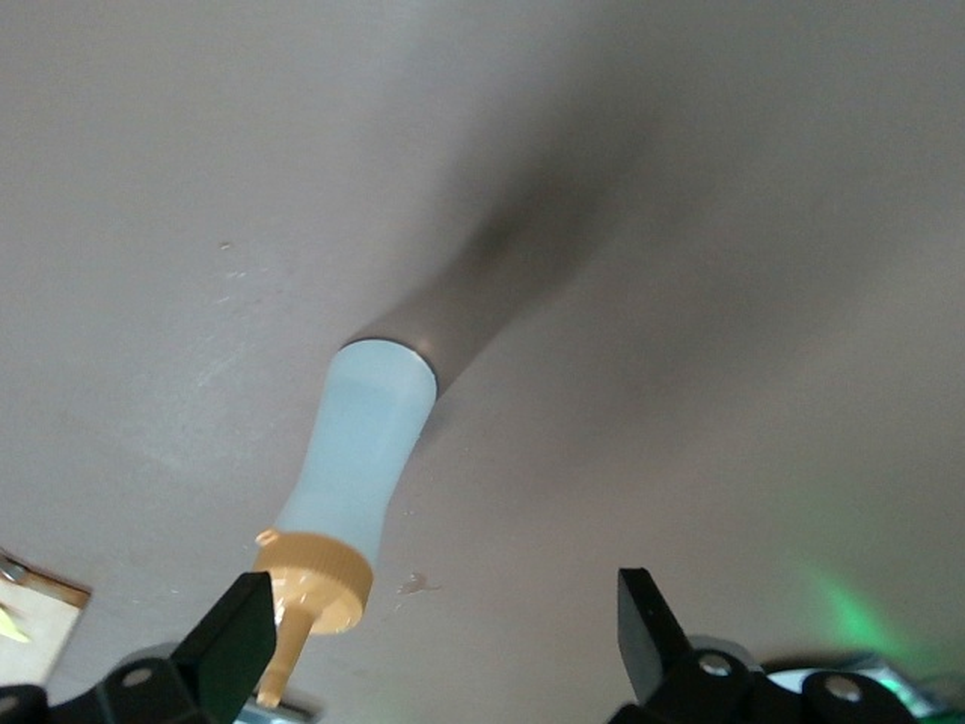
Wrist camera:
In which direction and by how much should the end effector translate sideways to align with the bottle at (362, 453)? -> Should be 52 mm to the left.
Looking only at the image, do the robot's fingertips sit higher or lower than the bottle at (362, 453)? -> In the image, the robot's fingertips appear lower than the bottle at (362, 453).
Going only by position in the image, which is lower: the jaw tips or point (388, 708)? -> In the image, point (388, 708) appears lower than the jaw tips.
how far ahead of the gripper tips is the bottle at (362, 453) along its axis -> 142 mm forward.
